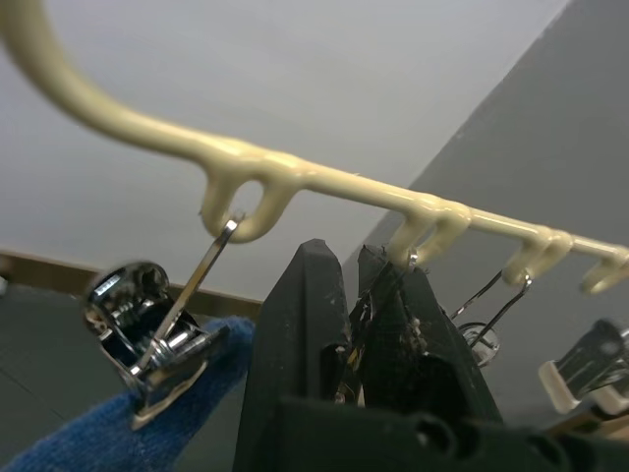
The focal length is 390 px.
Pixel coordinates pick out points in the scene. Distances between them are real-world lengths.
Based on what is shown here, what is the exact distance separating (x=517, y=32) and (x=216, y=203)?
79.3 cm

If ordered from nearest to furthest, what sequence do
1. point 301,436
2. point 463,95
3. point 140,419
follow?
point 301,436 < point 140,419 < point 463,95

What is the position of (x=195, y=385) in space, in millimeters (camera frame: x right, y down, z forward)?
(-33, 40, 104)

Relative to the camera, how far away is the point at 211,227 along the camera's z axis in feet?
0.27

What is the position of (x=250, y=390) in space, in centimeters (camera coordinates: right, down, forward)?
(-1.1, 2.5, 6.3)

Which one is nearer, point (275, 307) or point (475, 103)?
point (275, 307)

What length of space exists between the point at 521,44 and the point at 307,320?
817mm

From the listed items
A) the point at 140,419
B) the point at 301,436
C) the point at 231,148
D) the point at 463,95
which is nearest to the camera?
the point at 301,436

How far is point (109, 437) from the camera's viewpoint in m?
0.10

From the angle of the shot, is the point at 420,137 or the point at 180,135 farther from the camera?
the point at 420,137

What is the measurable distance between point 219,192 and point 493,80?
802 mm

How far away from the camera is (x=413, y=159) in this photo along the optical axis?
803 mm

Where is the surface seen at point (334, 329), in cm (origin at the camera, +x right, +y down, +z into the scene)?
(0.3, 1.5, 6.4)

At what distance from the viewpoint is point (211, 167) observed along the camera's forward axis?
73 millimetres

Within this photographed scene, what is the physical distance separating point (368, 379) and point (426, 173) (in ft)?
2.75

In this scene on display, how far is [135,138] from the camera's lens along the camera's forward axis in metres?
0.07

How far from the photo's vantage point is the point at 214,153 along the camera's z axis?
73 mm

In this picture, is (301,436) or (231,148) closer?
(301,436)

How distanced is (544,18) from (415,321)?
80.8cm

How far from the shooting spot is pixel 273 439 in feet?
0.16

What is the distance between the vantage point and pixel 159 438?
104 millimetres

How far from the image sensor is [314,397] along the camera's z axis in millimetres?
58

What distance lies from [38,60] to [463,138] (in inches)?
32.53
